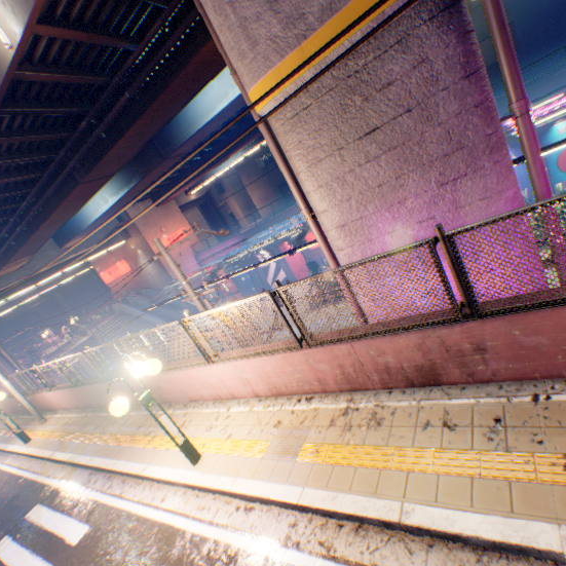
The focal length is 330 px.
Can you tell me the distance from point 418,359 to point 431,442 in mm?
1102

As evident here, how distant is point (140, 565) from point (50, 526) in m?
3.72

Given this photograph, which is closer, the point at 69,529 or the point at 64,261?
the point at 69,529

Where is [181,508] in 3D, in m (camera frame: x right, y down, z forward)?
(-1.73, 3.87, 5.47)

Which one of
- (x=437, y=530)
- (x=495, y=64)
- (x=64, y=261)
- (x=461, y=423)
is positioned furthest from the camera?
(x=495, y=64)

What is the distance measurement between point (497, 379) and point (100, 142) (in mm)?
15167

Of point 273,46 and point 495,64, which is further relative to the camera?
point 495,64

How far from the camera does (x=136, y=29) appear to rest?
10022 mm

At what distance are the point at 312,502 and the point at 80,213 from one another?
2752 cm

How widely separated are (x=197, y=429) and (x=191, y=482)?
58.0 inches

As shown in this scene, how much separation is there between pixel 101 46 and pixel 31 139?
186 inches

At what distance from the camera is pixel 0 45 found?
847 cm

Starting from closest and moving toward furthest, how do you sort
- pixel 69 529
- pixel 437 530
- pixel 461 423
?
1. pixel 437 530
2. pixel 461 423
3. pixel 69 529

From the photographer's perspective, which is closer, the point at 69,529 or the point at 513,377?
the point at 513,377

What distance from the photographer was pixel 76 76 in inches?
408

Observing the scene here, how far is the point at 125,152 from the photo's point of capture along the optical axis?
47.4 feet

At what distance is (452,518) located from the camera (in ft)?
10.4

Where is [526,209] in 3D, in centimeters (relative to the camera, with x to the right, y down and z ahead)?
(236, -71, 319)

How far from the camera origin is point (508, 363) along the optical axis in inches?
160

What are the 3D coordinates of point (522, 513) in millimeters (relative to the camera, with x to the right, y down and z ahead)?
(2221, 2142, 2935)

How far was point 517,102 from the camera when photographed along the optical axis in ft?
15.6

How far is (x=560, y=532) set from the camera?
269 centimetres

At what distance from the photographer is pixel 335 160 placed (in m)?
5.49
